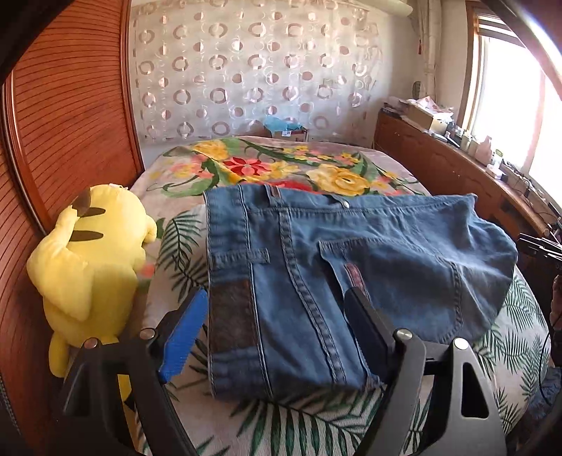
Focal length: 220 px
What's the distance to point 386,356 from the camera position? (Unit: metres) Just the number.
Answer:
0.062
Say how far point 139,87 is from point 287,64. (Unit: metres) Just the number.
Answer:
1.265
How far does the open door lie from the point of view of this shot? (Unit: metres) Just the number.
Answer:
not in this picture
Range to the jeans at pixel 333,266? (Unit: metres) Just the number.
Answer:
0.198
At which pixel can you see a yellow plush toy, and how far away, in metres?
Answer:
91,252, 0.300 m
